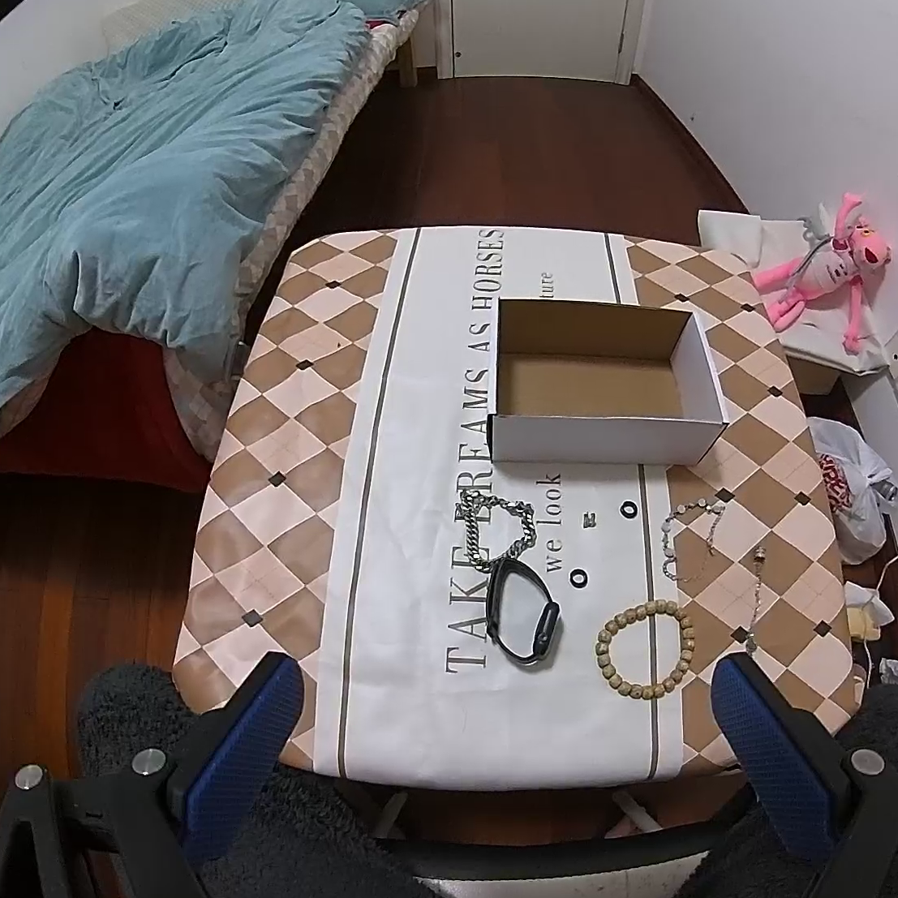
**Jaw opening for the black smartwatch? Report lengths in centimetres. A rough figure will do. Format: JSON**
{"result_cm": 5}

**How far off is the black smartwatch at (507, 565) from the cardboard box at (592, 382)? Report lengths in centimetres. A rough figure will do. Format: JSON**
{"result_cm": 19}

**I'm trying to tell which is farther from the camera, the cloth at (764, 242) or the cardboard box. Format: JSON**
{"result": "cloth"}

